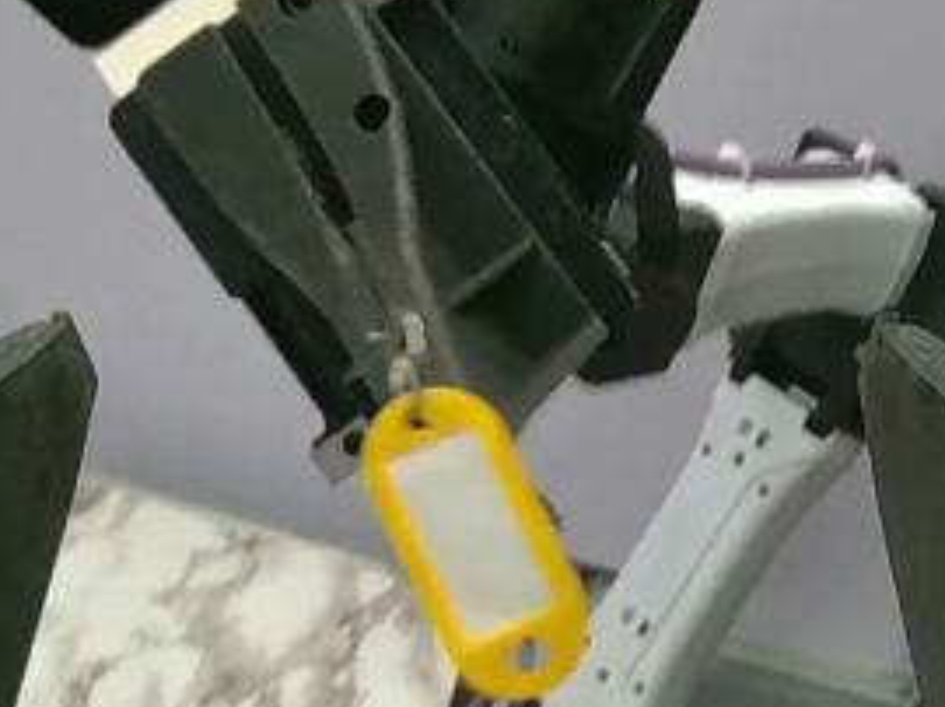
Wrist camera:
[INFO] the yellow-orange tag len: 2 inches
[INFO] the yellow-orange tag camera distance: 8 inches
